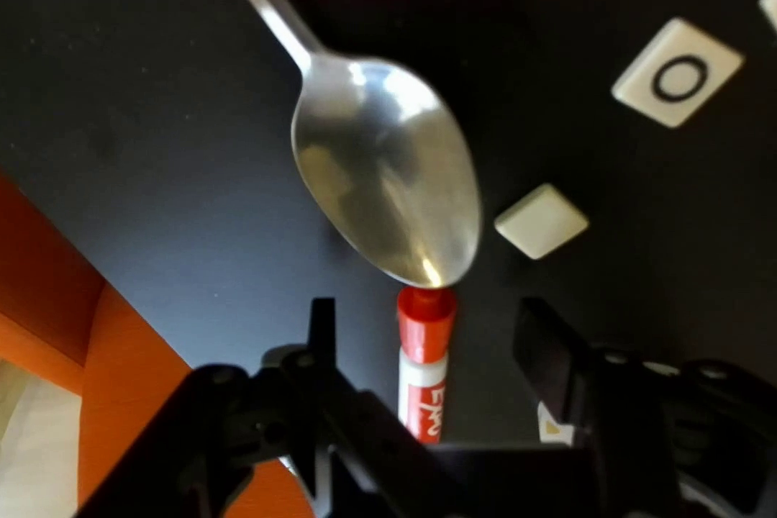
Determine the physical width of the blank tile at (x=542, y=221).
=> 1.9 cm
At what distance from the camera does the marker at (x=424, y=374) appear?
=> 18.4 cm
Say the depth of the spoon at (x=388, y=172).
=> 13.2 cm
